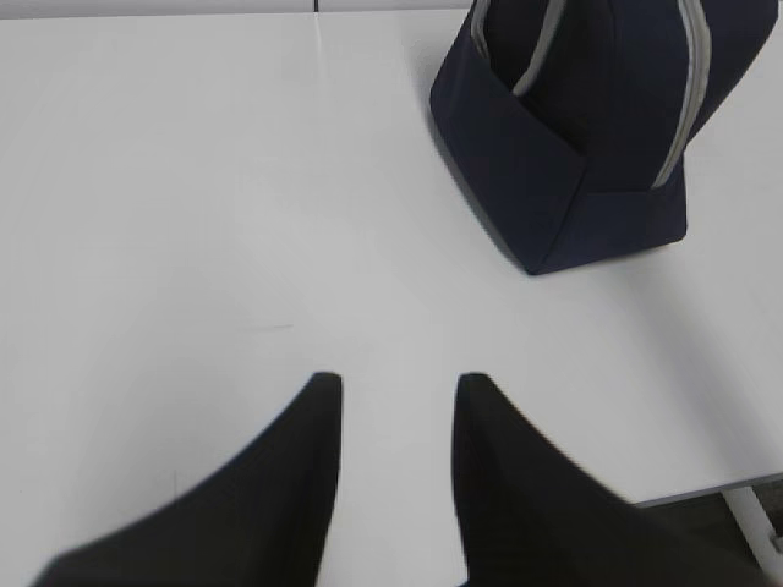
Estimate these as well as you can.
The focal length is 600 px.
Relative to the end effector, the lunch bag seen at (587, 122) falls on the right.
The forward offset of the lunch bag seen at (587, 122) from the gripper's fingertips along the gripper's pointing direction is 28.4cm.
